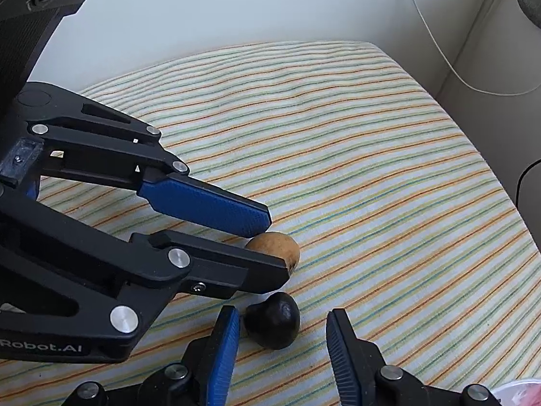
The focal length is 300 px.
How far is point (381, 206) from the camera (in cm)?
15.8
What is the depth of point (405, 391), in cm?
6.7
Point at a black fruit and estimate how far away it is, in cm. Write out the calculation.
Position in the image: (270, 322)
Opposite edges: (249, 335), (299, 310)
Apparent size = √((299 − 249)² + (335 − 310)²) = 56 px
True size ≈ 2.3 cm
Depth = focal length × true size / apparent size = 300 × 2.3 / 56 = 12.3 cm
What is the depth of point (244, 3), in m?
0.20
